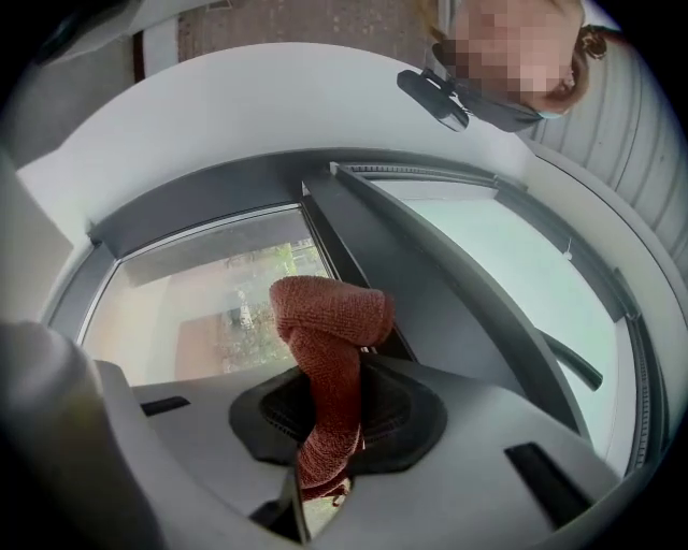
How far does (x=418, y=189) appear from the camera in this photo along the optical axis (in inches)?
16.41

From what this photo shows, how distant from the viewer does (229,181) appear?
0.290m

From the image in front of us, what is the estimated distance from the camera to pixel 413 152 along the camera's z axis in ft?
1.376

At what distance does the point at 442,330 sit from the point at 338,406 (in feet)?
0.270

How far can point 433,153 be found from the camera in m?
0.436

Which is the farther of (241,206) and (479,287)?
(241,206)

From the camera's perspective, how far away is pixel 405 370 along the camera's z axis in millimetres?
68

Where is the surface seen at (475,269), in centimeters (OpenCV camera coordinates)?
(10.8, -0.2, 11.0)

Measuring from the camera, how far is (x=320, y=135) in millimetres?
325

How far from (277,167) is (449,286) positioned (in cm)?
38.9

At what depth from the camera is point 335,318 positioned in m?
0.079

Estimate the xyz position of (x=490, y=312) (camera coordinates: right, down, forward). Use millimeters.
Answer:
(117, 32, 100)

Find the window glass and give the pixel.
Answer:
(194, 313)

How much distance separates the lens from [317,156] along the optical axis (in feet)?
1.093

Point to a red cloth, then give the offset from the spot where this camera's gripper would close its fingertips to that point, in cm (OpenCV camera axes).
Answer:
(329, 321), offset (0.1, -2.8, -2.8)

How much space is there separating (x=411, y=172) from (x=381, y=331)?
0.458 m

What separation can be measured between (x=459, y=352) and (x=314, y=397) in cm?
9.4

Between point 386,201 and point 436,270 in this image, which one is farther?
point 386,201

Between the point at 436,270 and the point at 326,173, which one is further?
the point at 326,173
